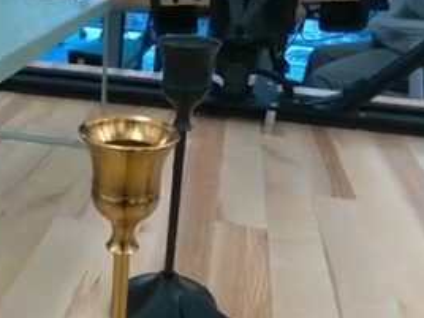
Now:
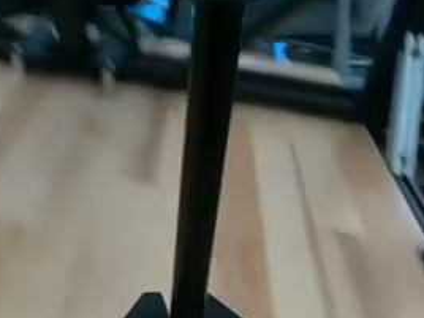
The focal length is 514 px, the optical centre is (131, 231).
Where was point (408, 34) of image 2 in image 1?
out of view
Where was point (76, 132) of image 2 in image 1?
[264, 160]
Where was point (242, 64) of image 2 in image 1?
[382, 100]
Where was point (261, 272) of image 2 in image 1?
out of view
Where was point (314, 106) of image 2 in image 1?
out of view
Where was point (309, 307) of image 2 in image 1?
out of view
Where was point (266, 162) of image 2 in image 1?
out of view
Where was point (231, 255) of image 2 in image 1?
out of view
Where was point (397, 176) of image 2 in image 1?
out of view
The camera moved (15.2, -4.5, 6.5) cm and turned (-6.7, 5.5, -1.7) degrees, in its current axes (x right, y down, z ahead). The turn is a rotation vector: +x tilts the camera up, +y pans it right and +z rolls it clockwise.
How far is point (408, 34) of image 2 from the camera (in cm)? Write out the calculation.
In image 1: out of view, so can't triangulate
Estimated depth: about 54.2 cm
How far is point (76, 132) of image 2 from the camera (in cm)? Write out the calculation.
In image 1: (264, 160)
Lens distortion: small
Corrected for the turn = (264, 160) rotated by (6.7, -5.5, 1.7) degrees = (218, 103)
Parallax in x = 218 - 76 = 142 px
Pixels from centre = 218 - 131 = 87 px
Depth = (focal length * move right - pixels from centre * move ahead) / parallax = (514 * 15.2 - 87 * 6.5) / 142 = (7812.8 - 565.5) / 142 = 7247.3 / 142 = 51.0 cm
